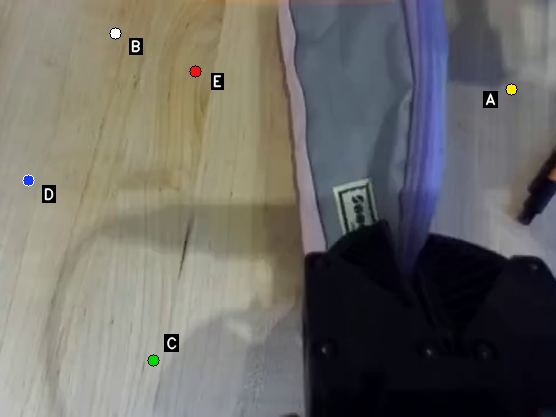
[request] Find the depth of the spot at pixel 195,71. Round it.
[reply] 11 inches
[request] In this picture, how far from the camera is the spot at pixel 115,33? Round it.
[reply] 11 inches
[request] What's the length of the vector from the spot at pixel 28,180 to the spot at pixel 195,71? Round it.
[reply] 5 inches
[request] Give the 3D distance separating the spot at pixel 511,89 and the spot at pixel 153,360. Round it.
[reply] 12 inches
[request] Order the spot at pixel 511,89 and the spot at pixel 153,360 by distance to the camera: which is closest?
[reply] the spot at pixel 153,360
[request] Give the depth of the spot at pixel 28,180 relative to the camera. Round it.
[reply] 10 inches
